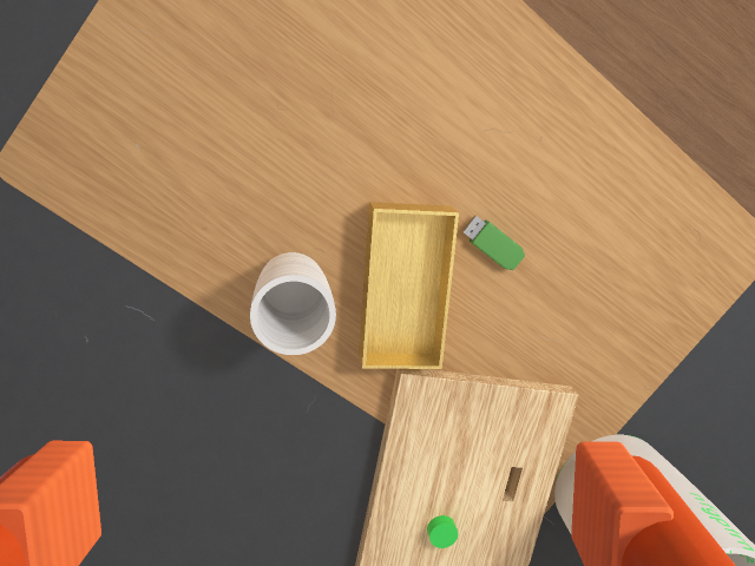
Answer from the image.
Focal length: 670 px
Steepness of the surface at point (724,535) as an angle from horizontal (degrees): 90
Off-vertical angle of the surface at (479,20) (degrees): 90
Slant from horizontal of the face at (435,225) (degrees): 0
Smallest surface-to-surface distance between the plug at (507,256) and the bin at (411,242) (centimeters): 0.9
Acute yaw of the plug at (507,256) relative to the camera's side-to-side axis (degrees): 38
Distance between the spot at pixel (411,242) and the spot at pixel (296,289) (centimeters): 8.3
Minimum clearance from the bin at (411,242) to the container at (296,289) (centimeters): 2.5
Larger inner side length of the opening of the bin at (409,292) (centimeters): 10.4
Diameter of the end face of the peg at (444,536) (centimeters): 2.2
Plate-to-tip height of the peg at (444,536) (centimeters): 1.0
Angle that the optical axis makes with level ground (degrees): 71
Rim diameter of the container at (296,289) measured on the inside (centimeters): 4.2
